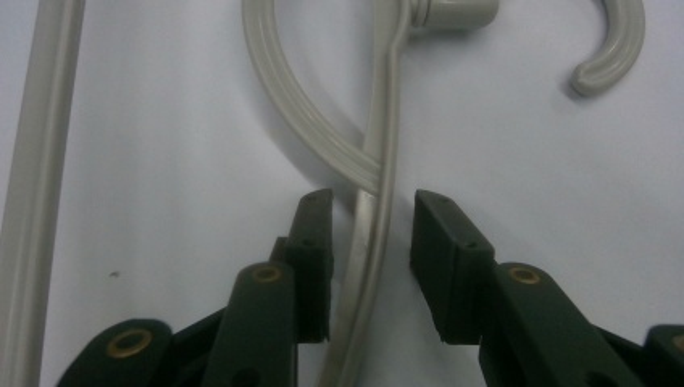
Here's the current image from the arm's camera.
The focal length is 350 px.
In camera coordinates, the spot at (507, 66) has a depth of 12 cm.
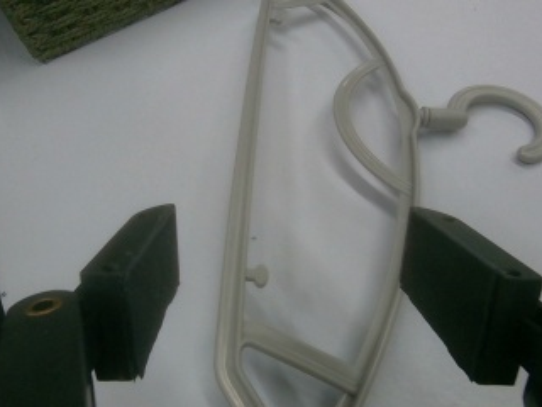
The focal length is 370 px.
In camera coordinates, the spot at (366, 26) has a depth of 30 cm.
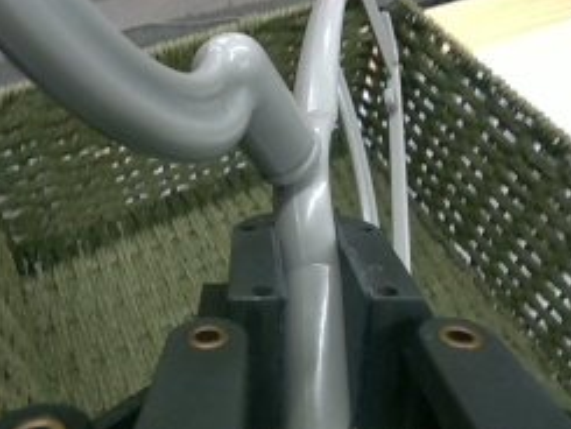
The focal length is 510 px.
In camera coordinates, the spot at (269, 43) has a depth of 29 cm.
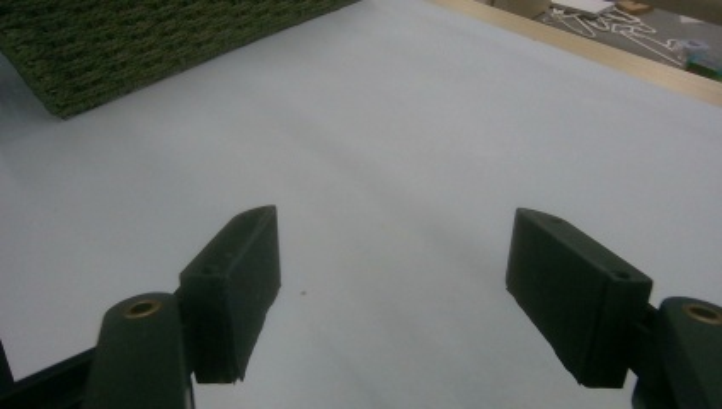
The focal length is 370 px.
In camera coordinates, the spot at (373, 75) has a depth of 35 cm.
